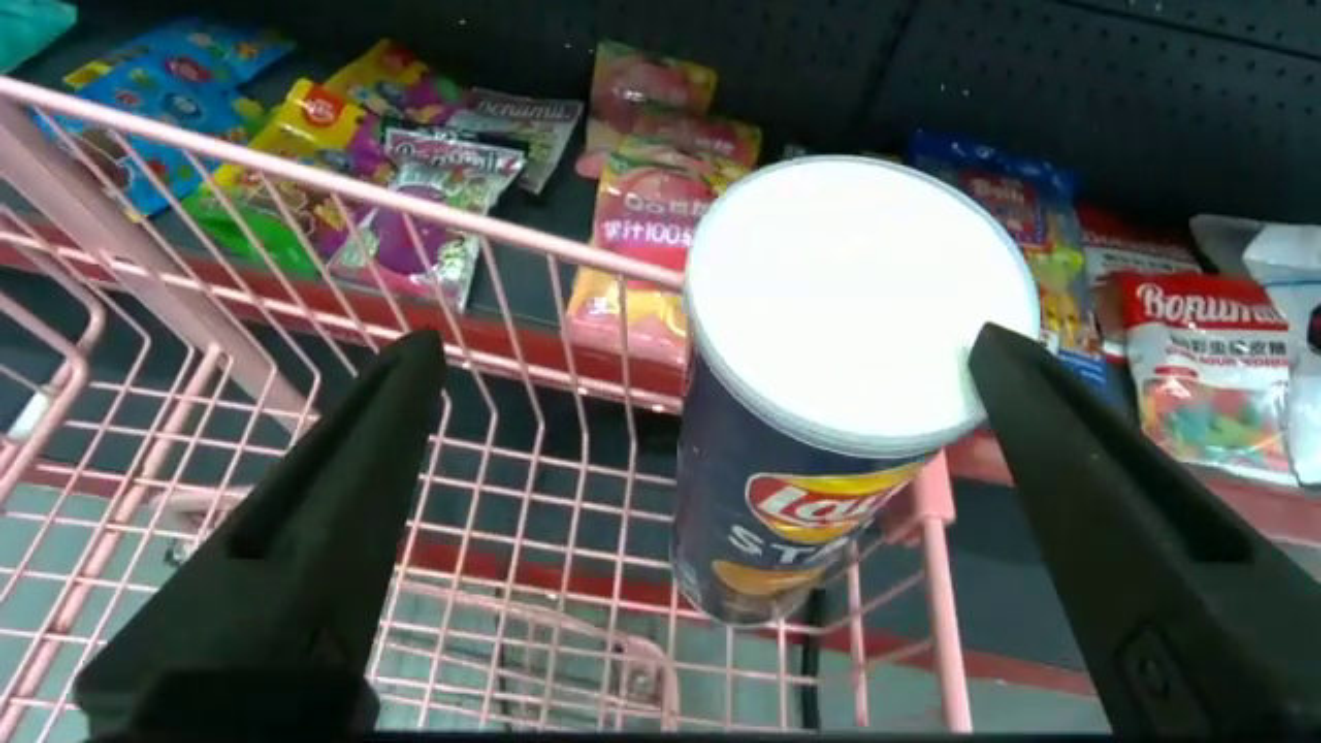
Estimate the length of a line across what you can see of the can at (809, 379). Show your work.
Actual size ≈ 6.5 cm
Edges: (687, 260), (911, 478)
Size in pixels = sqrt((911 - 687)^2 + (478 - 260)^2) = 313 px
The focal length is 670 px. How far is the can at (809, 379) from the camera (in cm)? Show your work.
Depth = focal length * actual size / size in pixels = 670 * 6.5 / 313 = 13.9 cm
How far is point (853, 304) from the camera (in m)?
0.139
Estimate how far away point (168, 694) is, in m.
0.061
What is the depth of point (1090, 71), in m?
0.555
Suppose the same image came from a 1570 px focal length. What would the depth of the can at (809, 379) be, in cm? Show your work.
Depth = focal length * actual size / size in pixels = 1570 * 6.5 / 313 = 32.6 cm
